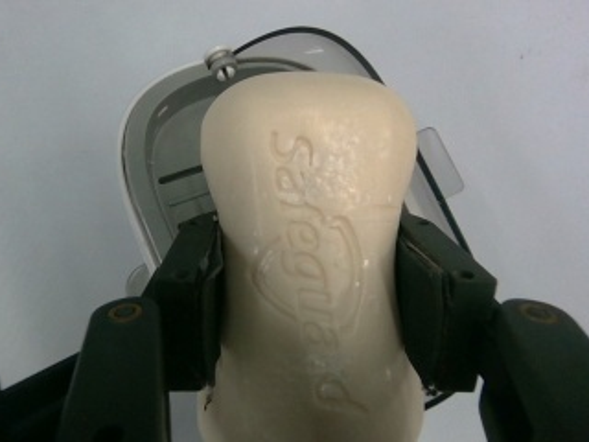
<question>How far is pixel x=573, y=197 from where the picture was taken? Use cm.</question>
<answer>Roughly 18.8 centimetres</answer>
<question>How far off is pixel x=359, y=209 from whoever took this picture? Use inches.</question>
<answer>Roughly 3.2 inches</answer>
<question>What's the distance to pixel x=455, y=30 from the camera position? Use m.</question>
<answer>Roughly 0.194 metres</answer>
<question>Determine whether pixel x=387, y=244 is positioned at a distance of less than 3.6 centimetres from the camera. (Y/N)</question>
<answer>N</answer>
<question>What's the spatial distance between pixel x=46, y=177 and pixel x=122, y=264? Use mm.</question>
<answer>Roughly 50 millimetres</answer>
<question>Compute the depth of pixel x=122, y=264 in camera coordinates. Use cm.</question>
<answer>Roughly 16.0 centimetres</answer>
